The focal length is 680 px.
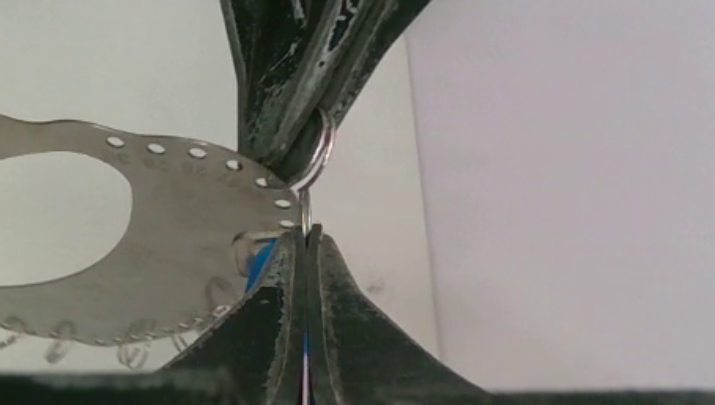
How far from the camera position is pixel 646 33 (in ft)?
2.72

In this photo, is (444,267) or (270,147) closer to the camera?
(270,147)

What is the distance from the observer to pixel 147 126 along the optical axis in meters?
0.60

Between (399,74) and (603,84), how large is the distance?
0.30 meters

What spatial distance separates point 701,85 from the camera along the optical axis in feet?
2.55

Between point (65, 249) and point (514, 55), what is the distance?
655 mm

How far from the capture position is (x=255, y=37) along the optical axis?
0.597ft

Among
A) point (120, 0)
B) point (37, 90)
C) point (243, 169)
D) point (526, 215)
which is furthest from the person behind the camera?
point (526, 215)

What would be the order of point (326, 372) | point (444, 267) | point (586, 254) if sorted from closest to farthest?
point (326, 372)
point (586, 254)
point (444, 267)

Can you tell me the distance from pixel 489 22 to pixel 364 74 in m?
0.86

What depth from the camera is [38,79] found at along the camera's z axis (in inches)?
20.73

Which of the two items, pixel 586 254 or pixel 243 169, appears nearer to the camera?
pixel 243 169

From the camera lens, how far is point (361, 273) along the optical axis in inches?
31.94

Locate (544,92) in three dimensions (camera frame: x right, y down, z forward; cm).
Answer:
(24.1, -14.5, 89.7)

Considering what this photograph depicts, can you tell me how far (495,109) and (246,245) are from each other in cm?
81.2

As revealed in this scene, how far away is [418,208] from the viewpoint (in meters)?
0.95

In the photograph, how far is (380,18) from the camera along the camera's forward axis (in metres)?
0.17

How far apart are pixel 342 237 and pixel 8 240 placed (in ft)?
1.31

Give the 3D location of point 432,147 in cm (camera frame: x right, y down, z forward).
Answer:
(10.6, -8.0, 98.7)

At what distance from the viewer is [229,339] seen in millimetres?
88

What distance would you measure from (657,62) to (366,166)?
368 millimetres

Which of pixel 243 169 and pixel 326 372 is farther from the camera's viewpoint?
pixel 243 169

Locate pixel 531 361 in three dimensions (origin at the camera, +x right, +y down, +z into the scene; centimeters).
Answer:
(20.3, 18.7, 82.5)
